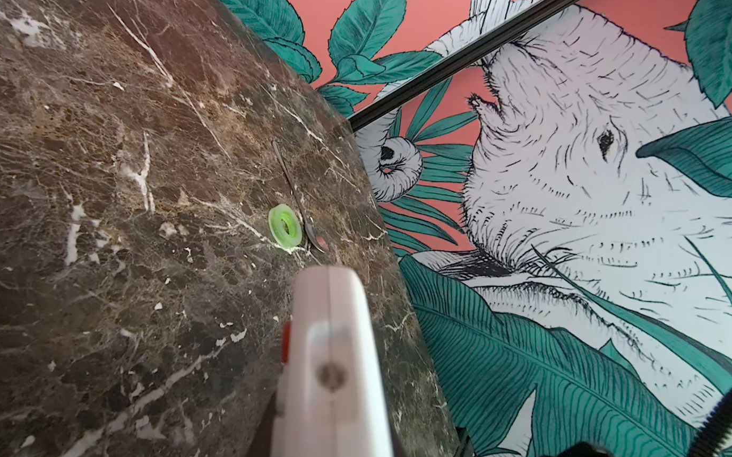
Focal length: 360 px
### Of the spot at [186, 394] and the spot at [196, 99], which has the smaller depth?
the spot at [186, 394]

### What's the camera depth reading for the spot at [278, 242]? Answer in centimeters. A rough figure will do. Write numbers in words.
forty-one centimetres

### Estimate depth: the spot at [111, 45]. Answer in centimeters. A rough figure will do. Write numbers in words.
twenty-eight centimetres

### does the camera sit more than 40 centimetres from the spot at [18, 234]
Return a boolean.
false

### What's the depth of the spot at [628, 168] in this frame? Answer in centimeters. A rough figure will do. Write numbers in words.
seventy-six centimetres

